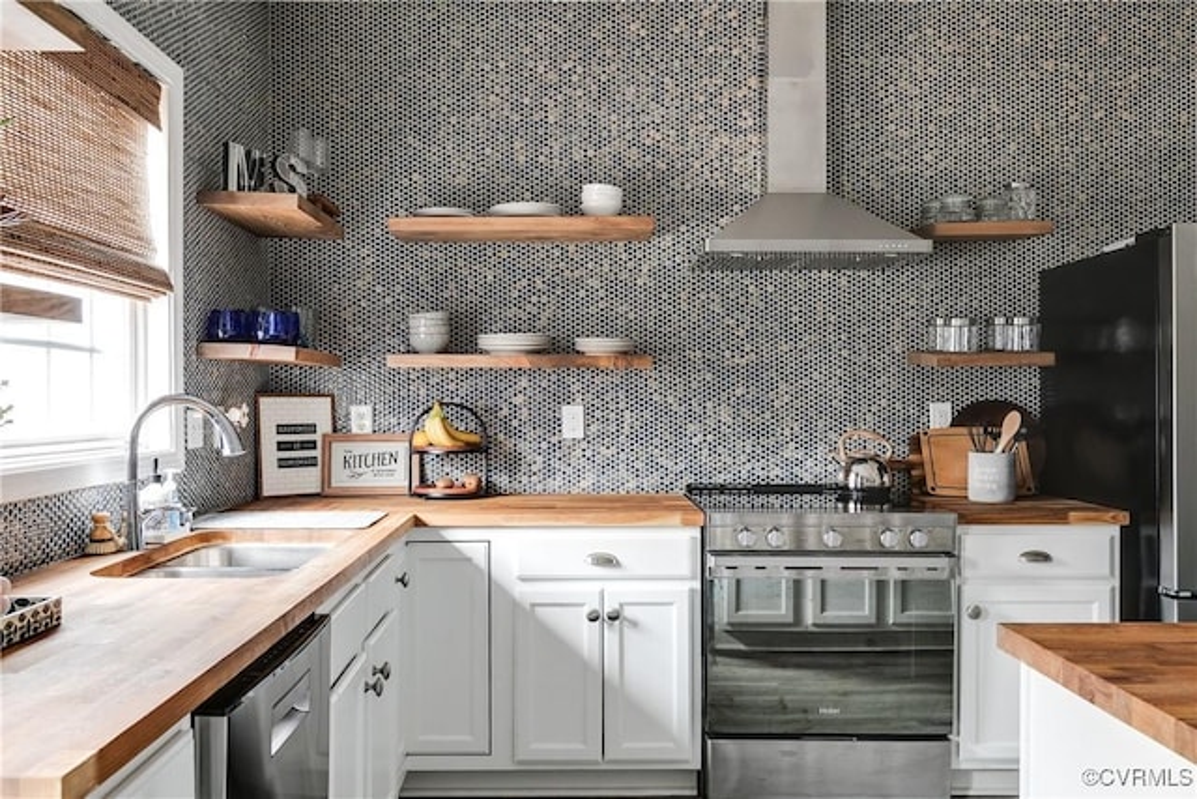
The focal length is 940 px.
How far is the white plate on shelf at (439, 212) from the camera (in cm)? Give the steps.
Edges: (412, 211), (473, 211)
Actual size ≈ 20.9 cm
Size in the image = 473 - 412 = 61 px
Depth = focal length · actual size / size in the image = 940 · 20.9 / 61 = 322.1 cm
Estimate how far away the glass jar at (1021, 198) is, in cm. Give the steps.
Edges: (1021, 181), (1021, 220)
Actual size ≈ 13.9 cm
Size in the image = 220 - 181 = 39 px
Depth = focal length · actual size / size in the image = 940 · 13.9 / 39 = 335.0 cm
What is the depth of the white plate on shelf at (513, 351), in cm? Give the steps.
Edges: (481, 352), (546, 351)
Actual size ≈ 22.5 cm
Size in the image = √((546 - 481)² + (352 - 351)²) = 65 px
Depth = focal length · actual size / size in the image = 940 · 22.5 / 65 = 325.4 cm
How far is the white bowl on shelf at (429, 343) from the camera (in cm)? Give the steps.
Edges: (408, 342), (449, 342)
Actual size ≈ 14.5 cm
Size in the image = 449 - 408 = 41 px
Depth = focal length · actual size / size in the image = 940 · 14.5 / 41 = 332.4 cm
